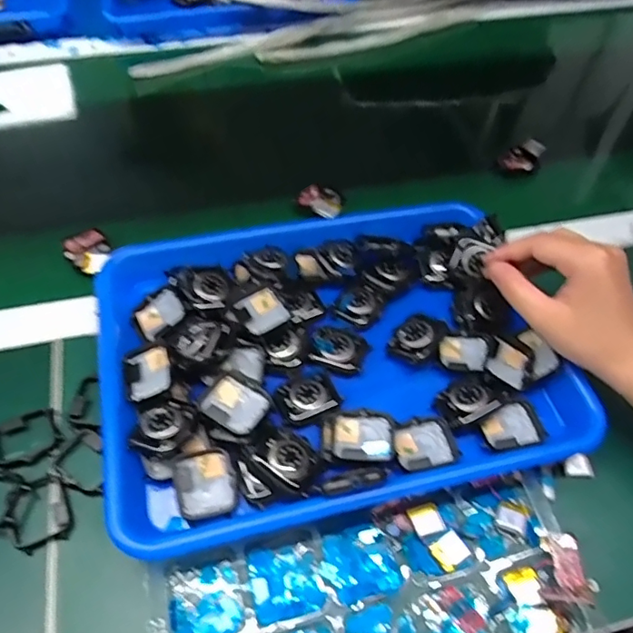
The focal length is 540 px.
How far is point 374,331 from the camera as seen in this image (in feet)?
1.38

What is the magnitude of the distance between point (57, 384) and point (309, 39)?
1.797ft

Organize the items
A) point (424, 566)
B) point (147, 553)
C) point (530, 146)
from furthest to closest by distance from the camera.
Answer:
point (530, 146) → point (424, 566) → point (147, 553)

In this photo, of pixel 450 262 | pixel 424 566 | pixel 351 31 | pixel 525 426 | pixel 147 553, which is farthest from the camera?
pixel 351 31

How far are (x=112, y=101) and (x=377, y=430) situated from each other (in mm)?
996

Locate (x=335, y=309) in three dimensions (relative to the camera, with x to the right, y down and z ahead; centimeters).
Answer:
(1.5, -0.4, 42.6)

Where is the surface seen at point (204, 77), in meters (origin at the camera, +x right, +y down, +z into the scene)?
(-0.139, -0.293, 0.703)

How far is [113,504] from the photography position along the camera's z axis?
0.31 meters

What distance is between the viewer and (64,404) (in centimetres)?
39.1

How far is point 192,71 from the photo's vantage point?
69.2cm

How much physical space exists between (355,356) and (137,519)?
0.19 metres

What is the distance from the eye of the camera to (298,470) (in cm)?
32.9

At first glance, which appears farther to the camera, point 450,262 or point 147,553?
point 450,262

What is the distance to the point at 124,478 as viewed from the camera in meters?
0.33

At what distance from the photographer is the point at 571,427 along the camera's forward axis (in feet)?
1.20

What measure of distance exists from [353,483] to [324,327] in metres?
0.14

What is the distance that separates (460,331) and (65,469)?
0.30 meters

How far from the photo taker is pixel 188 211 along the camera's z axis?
4.146 feet

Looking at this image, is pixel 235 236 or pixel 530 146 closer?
pixel 235 236

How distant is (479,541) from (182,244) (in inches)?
12.42

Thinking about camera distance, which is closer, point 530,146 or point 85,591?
point 85,591

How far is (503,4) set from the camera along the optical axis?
2.525 feet

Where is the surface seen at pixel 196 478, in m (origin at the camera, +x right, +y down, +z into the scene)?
(-0.078, 0.105, 0.339)
